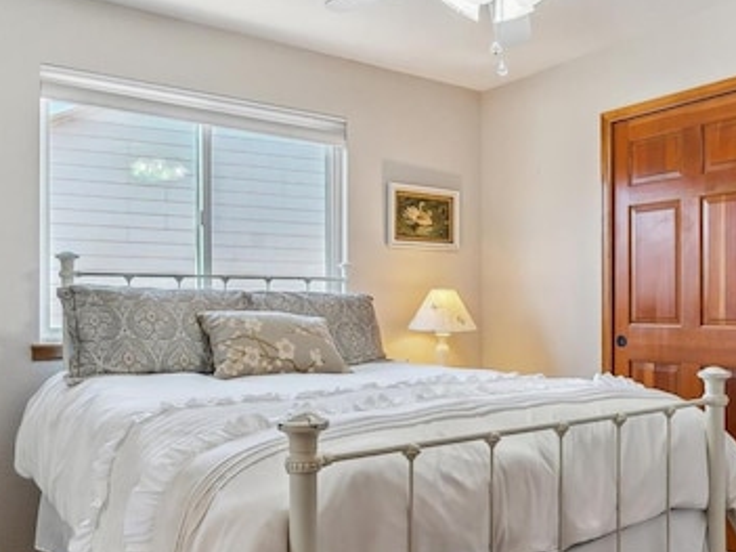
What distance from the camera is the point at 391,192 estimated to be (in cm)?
398

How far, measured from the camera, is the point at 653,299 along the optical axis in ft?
10.9

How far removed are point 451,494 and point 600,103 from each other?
2.79 metres

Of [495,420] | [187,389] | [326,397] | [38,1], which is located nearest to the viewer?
[495,420]

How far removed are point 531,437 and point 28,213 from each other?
2354 millimetres

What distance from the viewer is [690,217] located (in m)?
3.18

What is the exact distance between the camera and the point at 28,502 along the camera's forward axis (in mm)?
2921

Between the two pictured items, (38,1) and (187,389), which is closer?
(187,389)

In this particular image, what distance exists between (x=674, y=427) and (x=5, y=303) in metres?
2.54

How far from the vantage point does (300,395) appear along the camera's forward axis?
1972 millimetres

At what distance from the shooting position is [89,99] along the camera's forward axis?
3181 millimetres

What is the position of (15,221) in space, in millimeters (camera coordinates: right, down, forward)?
(-1421, -214, 2978)

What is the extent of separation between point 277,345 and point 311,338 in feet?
0.52

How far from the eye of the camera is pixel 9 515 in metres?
2.89

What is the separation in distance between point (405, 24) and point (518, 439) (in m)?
2.38

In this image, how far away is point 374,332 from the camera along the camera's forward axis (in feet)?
10.9

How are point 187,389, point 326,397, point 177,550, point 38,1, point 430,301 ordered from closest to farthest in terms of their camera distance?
point 177,550, point 326,397, point 187,389, point 38,1, point 430,301

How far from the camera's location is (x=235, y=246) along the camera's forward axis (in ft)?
11.7

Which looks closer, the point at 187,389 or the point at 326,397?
the point at 326,397

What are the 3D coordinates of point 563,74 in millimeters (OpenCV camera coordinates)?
(1058, -1080, 3835)

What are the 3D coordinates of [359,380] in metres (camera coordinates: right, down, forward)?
(-0.03, 0.37, 2.45)

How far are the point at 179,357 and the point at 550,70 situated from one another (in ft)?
8.33

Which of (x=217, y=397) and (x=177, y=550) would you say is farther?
(x=217, y=397)
